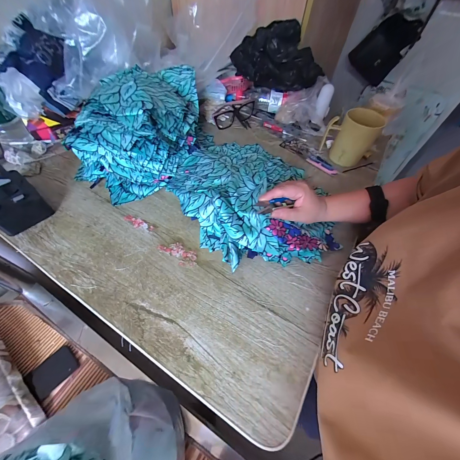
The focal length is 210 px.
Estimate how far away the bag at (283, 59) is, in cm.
59.2
